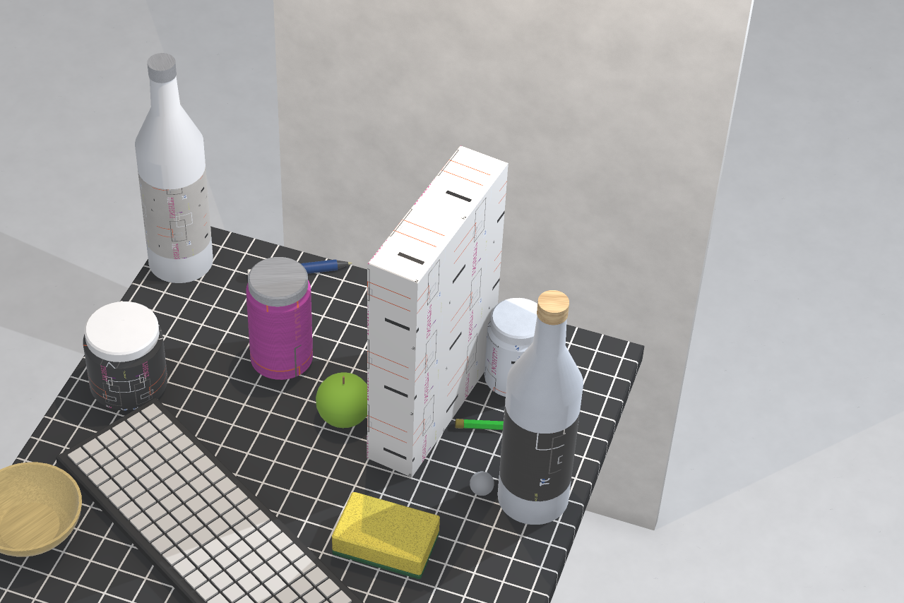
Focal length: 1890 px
Q: What is the depth value of the sponge at column 385, row 535?
Options: 1.94 m | 1.15 m | 3.27 m | 5.53 m
A: 1.94 m
Q: Work out how far the bowl at column 36, row 508 is from the camera's viewpoint.
Options: 3.34 m | 1.98 m | 0.69 m | 1.17 m
A: 1.98 m
Q: the camera and the jar at column 124, row 355 more than 3.6 m apart?
Options: Yes | No
A: No
Q: Identify the one closer to the camera: the bottle at column 541, row 420 or pixel column 845, row 342.
Options: the bottle at column 541, row 420 | pixel column 845, row 342
A: the bottle at column 541, row 420
